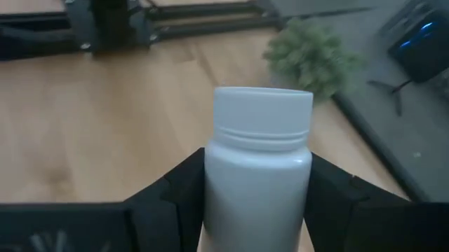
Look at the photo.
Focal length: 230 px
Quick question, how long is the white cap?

It comes to about 3.5 cm.

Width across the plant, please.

I'd say 12.6 cm.

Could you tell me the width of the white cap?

I'd estimate 2.1 cm.

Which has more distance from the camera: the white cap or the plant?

My answer is the plant.

